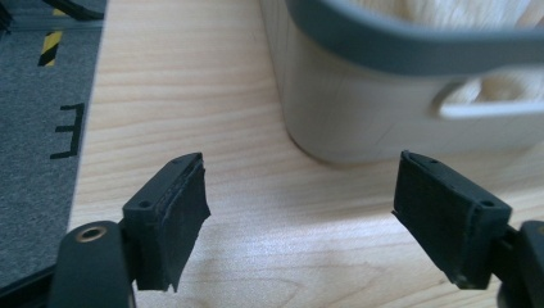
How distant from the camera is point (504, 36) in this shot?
3.10 inches

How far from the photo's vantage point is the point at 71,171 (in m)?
0.759

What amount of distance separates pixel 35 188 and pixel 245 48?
822 millimetres

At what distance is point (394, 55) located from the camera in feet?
0.262

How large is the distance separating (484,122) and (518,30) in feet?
0.188

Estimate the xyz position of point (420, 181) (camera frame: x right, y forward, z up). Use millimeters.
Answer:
(46, 86, -8)

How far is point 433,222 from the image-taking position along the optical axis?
81 millimetres

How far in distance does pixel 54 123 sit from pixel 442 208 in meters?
1.032

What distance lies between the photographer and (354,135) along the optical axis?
0.418 ft

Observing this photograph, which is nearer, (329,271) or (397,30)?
(397,30)

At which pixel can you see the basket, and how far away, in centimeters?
[359, 122], 11.8 centimeters

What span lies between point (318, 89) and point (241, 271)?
86 mm

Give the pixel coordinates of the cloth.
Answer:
(436, 9)

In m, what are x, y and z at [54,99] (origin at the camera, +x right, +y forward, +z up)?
(-0.687, 0.871, 0.173)

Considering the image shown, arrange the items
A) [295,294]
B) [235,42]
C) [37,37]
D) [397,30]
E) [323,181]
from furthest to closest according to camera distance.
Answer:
[37,37] → [235,42] → [323,181] → [295,294] → [397,30]

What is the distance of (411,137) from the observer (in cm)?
13.4

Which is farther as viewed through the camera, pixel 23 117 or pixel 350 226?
pixel 23 117

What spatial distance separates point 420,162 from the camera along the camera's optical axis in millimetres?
88

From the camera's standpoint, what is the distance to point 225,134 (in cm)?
16.2
